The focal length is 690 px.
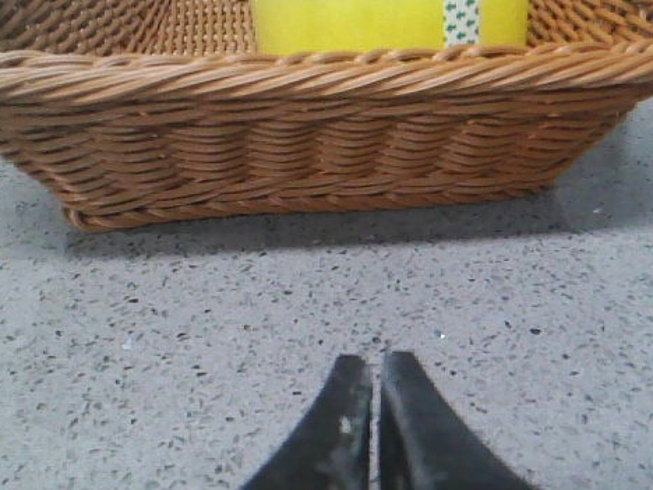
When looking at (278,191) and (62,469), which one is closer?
(62,469)

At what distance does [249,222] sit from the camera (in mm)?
240

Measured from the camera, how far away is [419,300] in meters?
0.20

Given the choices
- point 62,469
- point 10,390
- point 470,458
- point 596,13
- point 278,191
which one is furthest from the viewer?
point 596,13

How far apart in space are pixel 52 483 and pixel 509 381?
111 millimetres

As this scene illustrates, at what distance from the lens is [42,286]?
0.22 meters

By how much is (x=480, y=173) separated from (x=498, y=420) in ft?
0.29

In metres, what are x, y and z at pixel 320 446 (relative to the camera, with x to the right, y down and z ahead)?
(-0.001, 0.023, 0.081)

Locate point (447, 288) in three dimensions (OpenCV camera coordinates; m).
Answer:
(0.037, 0.013, 0.207)

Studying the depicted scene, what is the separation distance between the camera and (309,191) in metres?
0.23

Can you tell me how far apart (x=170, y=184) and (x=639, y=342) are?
0.15 metres

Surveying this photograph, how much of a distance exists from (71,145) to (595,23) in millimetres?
187

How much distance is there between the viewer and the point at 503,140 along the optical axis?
0.681 feet

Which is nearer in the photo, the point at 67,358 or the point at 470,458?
the point at 470,458

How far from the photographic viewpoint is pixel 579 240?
0.22m

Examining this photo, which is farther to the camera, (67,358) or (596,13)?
(596,13)

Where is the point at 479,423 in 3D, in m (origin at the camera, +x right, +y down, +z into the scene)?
(0.037, 0.043, 0.166)

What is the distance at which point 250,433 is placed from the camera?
0.550ft

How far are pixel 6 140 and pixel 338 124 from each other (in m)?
0.09

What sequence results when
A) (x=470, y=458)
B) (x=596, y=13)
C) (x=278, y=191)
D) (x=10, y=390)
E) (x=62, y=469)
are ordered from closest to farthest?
(x=470, y=458) → (x=62, y=469) → (x=10, y=390) → (x=278, y=191) → (x=596, y=13)

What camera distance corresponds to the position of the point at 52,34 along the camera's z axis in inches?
10.93

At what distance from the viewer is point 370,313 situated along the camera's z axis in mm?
200

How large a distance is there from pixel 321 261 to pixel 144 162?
6.1cm
